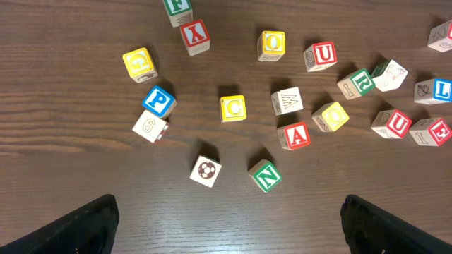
Prompt: Give the vertical distance between the gripper's pointing direction and the red-lettered block at (193, 31) in the hand-mounted camera view. Answer in cm.
Response: Up: 5.4 cm

Prompt: What left-right shift would put the TCP in line with the cube at (137, 59) in cm?
Response: Left: 10.9 cm

Prompt: I'd like to know the vertical offset, gripper frame, from my fingers' line to the cube at (137, 59). Answer in cm.
Response: Up: 2.4 cm

